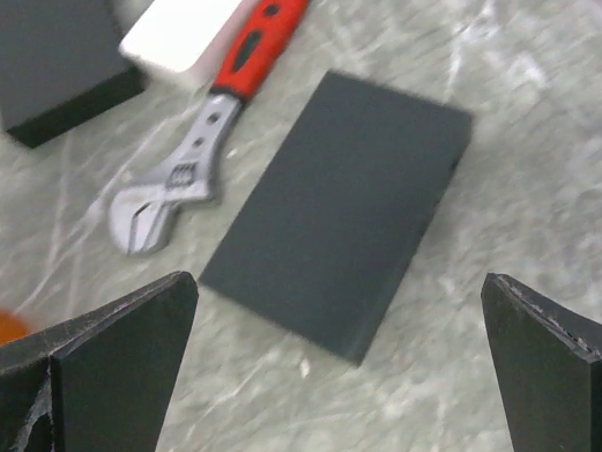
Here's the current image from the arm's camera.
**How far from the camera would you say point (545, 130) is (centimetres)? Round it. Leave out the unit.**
30

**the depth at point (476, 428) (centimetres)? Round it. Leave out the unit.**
24

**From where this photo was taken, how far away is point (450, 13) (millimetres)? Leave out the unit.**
351

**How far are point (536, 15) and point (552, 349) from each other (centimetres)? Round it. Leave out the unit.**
32

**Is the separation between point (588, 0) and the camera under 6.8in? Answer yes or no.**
no

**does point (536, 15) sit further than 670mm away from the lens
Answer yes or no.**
no

